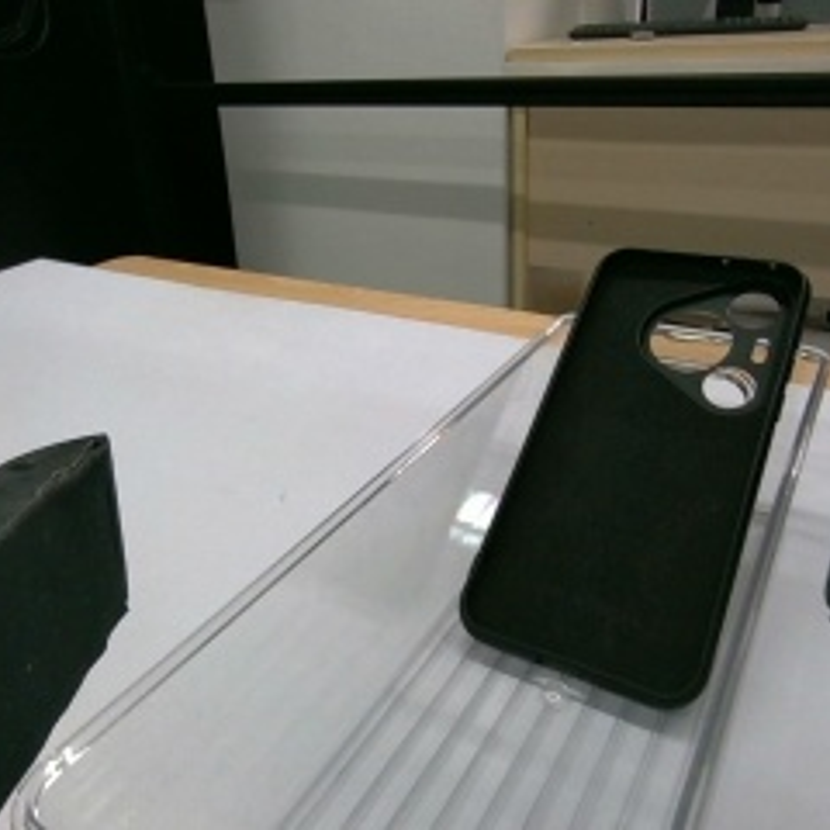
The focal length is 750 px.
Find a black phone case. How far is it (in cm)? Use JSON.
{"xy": [600, 582], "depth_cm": 23.7}
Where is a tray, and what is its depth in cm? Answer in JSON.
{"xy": [330, 717], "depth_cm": 20.9}
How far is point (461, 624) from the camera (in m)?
0.253
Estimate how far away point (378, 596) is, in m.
0.217
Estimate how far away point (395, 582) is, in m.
0.225
